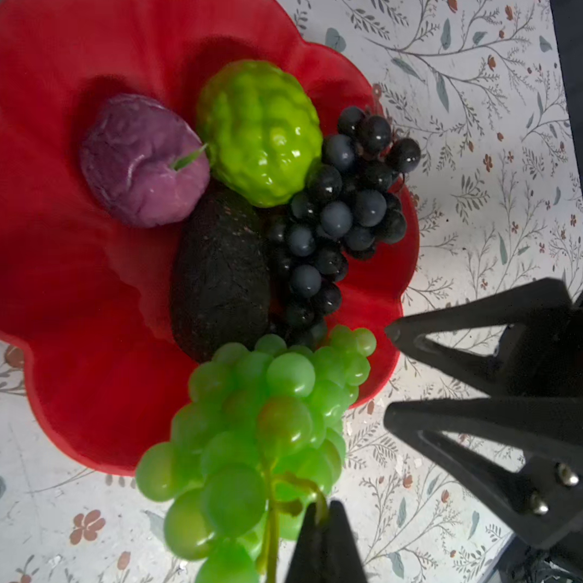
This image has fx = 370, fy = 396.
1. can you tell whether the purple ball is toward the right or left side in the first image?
left
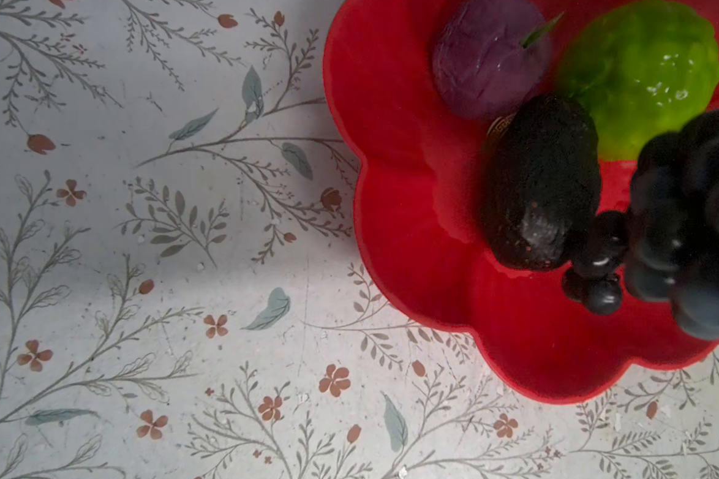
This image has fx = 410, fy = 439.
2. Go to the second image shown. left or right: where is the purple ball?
right
